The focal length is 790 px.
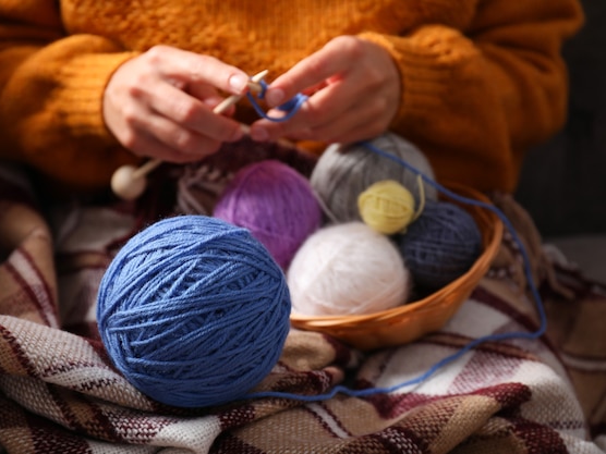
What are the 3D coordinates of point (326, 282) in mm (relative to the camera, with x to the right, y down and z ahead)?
(22, 53, 751)

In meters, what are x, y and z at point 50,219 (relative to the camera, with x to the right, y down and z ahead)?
(-0.31, -0.01, 0.97)

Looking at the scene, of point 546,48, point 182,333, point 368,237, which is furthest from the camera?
point 546,48

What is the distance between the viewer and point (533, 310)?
89 centimetres

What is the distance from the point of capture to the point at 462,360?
0.76m

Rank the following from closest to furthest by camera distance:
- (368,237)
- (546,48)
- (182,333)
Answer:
1. (182,333)
2. (368,237)
3. (546,48)

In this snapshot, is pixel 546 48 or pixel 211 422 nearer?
pixel 211 422

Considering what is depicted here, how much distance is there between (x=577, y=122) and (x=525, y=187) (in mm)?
115

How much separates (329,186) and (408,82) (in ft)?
0.45

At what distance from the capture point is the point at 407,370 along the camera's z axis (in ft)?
2.49

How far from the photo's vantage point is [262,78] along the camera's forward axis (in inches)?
28.2

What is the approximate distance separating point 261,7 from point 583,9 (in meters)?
0.49

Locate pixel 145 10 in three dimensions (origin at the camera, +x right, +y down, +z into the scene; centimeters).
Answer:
(-16, -23, 82)

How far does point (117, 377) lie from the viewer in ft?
1.99

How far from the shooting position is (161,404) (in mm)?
617

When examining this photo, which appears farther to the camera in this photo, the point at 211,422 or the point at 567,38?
the point at 567,38

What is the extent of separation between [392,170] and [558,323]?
292mm

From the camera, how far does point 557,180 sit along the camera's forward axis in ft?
3.75

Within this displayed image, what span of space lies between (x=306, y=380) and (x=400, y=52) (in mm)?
360

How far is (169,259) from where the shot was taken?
58 cm

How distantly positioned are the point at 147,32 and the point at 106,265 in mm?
250

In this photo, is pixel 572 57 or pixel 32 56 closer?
pixel 32 56

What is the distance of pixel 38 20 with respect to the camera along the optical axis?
0.88 meters
